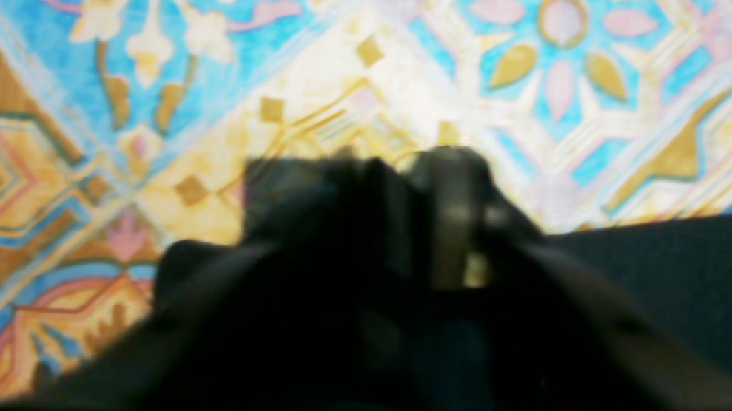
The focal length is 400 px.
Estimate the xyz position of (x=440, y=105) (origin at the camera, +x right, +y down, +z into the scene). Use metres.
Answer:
(0.021, -0.028, 0.109)

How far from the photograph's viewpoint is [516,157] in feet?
0.35

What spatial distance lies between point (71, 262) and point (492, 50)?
0.415ft

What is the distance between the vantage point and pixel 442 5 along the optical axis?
10.9 centimetres

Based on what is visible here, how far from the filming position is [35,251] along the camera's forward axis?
0.374 ft

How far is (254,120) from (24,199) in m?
0.06

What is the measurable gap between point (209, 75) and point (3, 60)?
0.179 feet

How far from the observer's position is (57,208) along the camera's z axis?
11.4 centimetres

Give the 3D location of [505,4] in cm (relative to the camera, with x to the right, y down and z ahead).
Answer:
(3.9, -5.6, 10.8)

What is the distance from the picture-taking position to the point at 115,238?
113mm

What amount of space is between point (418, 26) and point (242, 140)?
5.7cm

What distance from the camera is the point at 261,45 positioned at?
0.11 metres

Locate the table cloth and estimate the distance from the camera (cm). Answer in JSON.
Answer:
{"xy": [297, 38], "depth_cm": 11.1}

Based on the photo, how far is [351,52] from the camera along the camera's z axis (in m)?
0.11

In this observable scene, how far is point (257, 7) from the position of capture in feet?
0.36
